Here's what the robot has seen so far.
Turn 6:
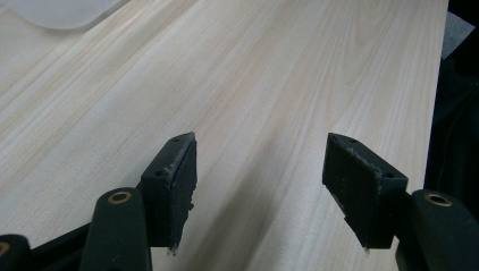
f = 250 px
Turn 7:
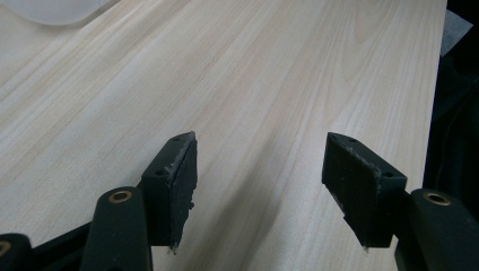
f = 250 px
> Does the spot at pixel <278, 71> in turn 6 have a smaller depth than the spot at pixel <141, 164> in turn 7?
No.
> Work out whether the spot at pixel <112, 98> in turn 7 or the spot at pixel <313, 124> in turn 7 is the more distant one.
The spot at pixel <313, 124> in turn 7.
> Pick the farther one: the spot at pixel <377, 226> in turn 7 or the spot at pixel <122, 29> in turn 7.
The spot at pixel <122, 29> in turn 7.
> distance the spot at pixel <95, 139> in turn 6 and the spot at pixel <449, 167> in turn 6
264 mm.
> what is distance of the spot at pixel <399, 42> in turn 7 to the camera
198 mm.
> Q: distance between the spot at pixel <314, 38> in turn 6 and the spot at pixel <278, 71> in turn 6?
47 mm.
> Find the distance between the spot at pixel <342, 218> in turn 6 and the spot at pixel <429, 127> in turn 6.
101 mm.
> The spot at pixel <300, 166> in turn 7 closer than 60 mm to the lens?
No.
